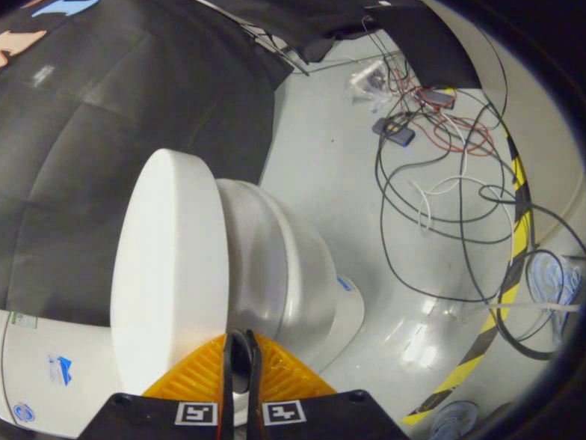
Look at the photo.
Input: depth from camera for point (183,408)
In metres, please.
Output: 0.049
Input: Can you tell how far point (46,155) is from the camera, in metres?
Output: 0.353
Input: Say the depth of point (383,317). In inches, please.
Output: 17.5
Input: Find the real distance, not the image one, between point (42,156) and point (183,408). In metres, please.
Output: 0.698
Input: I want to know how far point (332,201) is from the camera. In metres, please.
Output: 0.681
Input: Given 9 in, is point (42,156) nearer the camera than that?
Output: no
